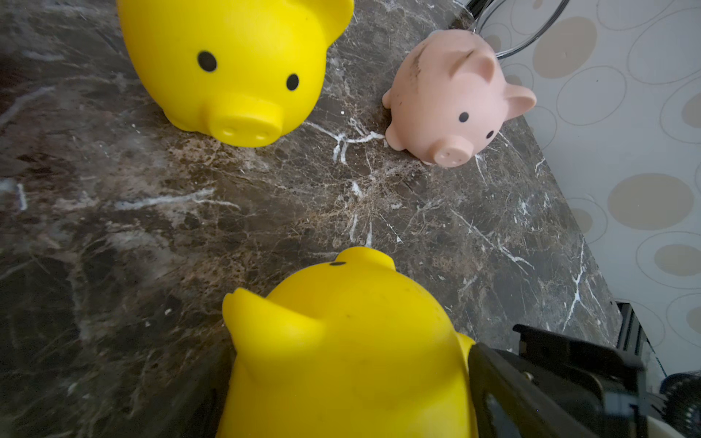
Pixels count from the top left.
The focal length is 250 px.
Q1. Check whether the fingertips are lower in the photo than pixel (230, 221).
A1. yes

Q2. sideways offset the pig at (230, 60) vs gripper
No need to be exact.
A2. left 0.05 m

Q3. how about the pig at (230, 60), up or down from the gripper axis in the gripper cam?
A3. up

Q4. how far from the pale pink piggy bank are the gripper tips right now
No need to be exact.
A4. 0.19 m

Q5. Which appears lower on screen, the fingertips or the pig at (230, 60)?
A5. the fingertips

